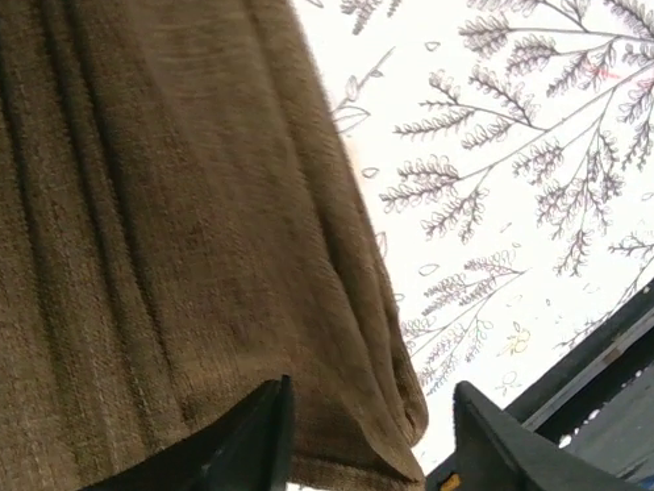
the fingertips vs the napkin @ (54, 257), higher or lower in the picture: Lower
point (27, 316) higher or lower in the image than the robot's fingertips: Higher
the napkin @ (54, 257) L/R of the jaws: Left
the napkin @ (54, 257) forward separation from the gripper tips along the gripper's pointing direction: 0.4 inches
